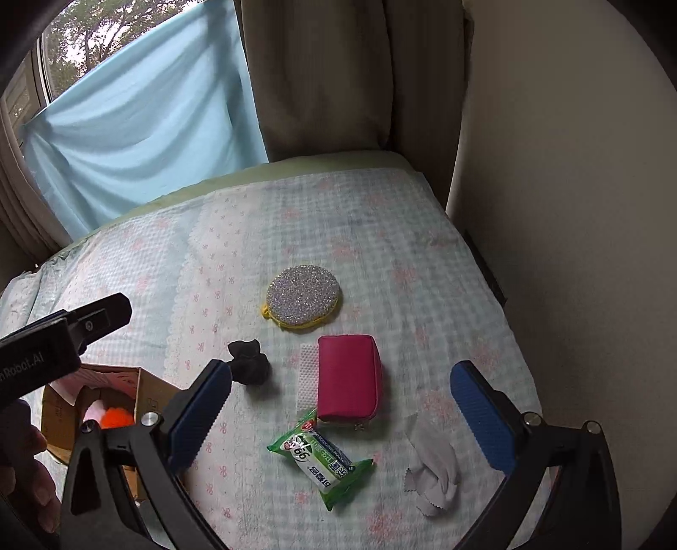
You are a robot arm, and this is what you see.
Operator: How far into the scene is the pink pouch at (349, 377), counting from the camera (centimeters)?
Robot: 27.0 centimeters
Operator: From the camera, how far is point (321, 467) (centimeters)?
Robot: 21.6 centimeters
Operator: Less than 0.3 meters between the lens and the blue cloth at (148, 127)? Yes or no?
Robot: No
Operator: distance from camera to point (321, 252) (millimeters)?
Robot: 438 millimeters
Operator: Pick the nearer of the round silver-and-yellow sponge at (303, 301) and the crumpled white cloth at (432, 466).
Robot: The crumpled white cloth
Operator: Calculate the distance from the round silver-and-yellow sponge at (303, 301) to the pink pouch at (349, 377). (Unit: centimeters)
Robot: 13.8 centimeters
